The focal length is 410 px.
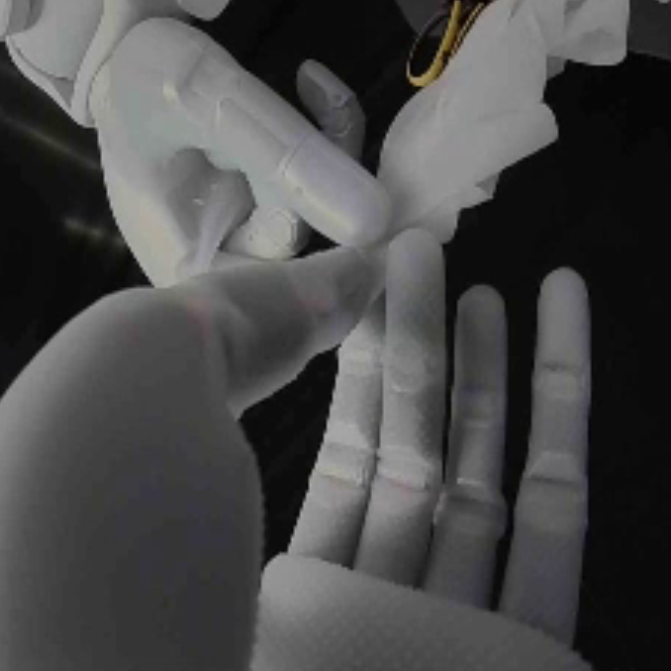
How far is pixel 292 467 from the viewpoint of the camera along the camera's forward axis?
28.19 inches

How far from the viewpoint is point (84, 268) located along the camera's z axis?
102.9cm

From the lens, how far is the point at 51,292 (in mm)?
1016

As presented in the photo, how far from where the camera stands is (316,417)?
0.73 meters

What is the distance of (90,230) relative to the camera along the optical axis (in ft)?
3.27

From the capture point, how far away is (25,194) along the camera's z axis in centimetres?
89.5

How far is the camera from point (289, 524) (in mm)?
689
